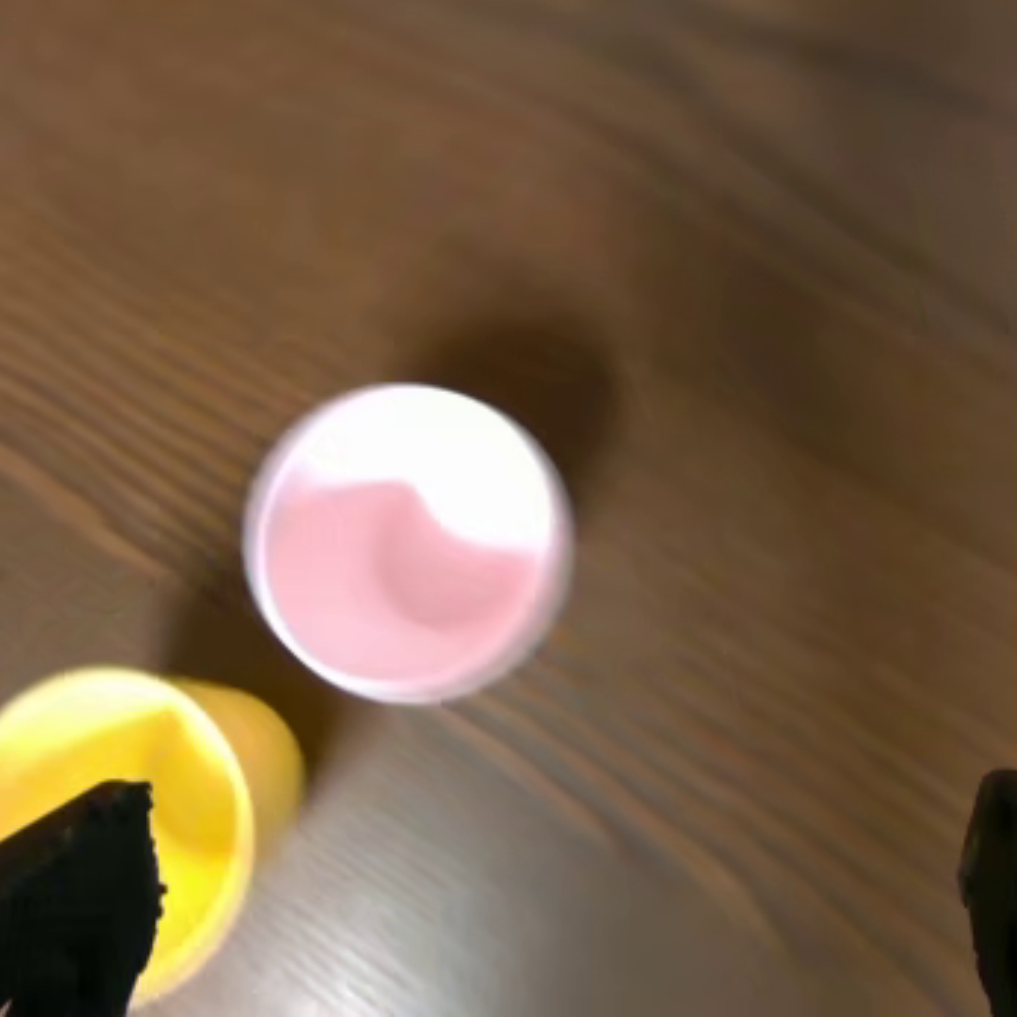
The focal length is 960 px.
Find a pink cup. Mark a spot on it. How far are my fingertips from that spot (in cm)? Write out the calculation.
Where the fingertips would meet: pixel (530, 827), depth ≈ 9.5 cm
Pink cup: pixel (407, 545), depth ≈ 27.9 cm
Forward = object depth − fingertip depth = 27.9 − 9.5 = 18.4 cm
Right of the fingertips ≈ -3.8 cm
Down from the fingertips ≈ -1.7 cm
Total distance = √(forward² + right² + down²) = √(18.4² + (-3.8)² + (-1.7)²) = 18.9 cm
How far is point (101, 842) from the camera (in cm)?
8.5
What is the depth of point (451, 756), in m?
0.31
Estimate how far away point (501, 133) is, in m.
0.34
